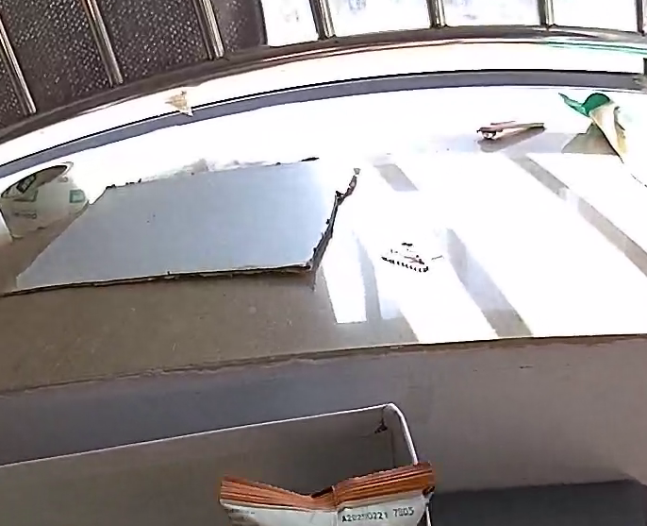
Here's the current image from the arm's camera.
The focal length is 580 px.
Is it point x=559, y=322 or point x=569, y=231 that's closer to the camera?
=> Point x=559, y=322, I think.
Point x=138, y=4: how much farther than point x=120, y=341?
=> My estimate is 279 millimeters.
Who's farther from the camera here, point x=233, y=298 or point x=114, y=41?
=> Point x=114, y=41.
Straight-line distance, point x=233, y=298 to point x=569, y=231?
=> 236 millimeters
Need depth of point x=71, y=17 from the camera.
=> I'd say 630 millimeters.
